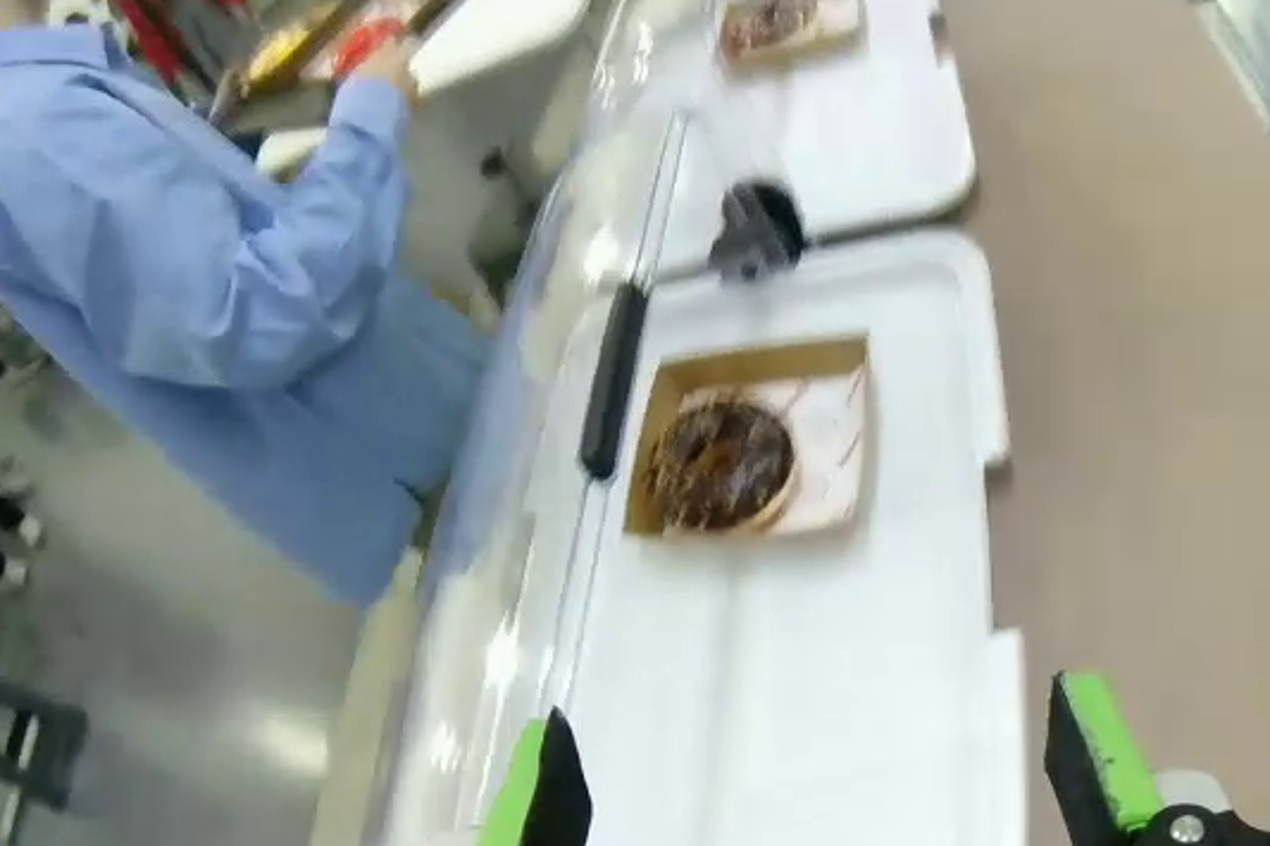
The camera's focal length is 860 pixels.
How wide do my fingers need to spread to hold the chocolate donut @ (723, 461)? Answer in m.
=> About 0.090 m across.
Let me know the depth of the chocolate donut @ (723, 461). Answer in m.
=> Roughly 0.508 m.
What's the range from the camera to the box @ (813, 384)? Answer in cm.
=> Estimated at 54.5 cm.
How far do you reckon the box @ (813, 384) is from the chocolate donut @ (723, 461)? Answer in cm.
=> About 8.4 cm.
